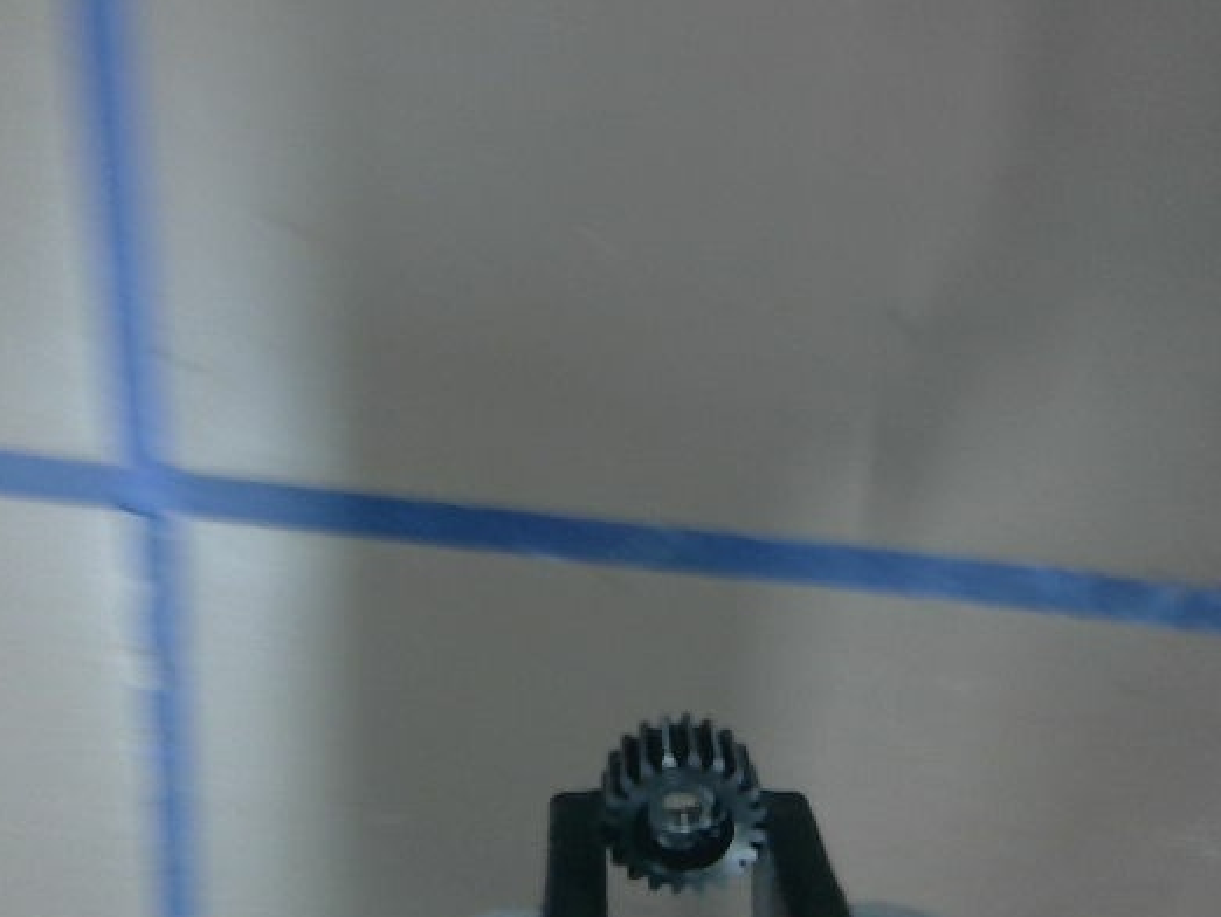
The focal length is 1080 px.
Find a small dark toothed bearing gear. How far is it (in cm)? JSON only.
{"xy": [684, 815], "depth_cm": 15.0}
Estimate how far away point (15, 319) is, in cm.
24.3
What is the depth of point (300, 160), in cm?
23.1
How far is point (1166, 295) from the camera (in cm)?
23.6
